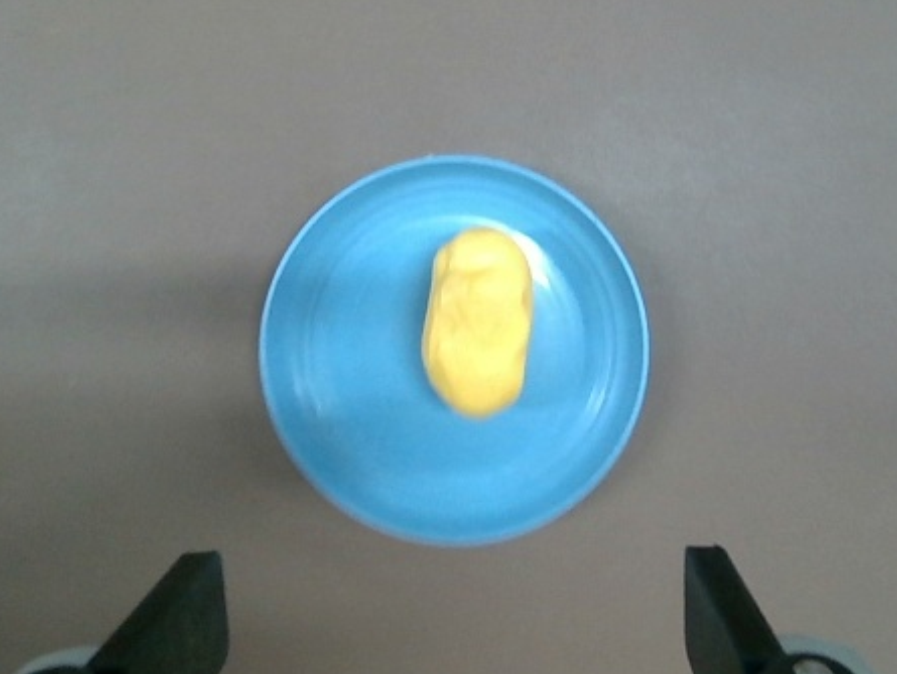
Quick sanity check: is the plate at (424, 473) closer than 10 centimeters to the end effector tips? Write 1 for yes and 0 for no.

0

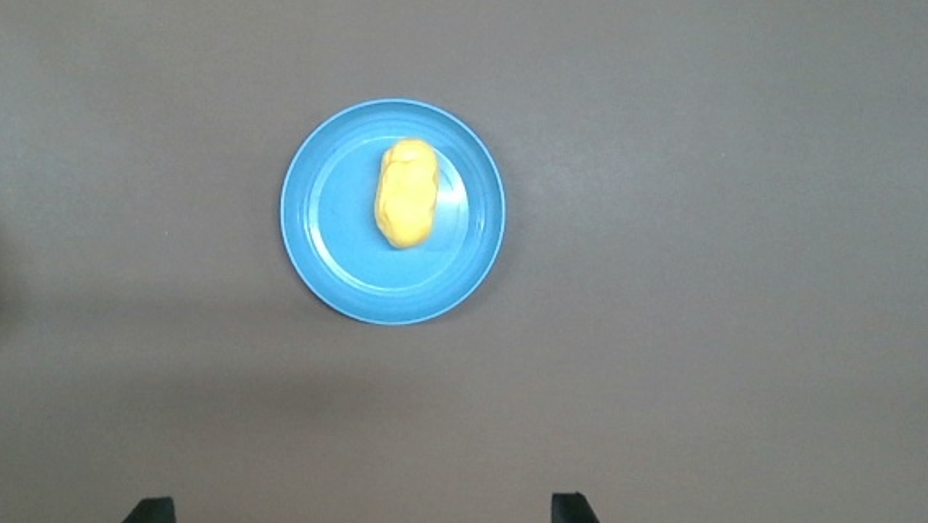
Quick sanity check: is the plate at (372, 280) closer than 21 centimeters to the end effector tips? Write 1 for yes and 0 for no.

0

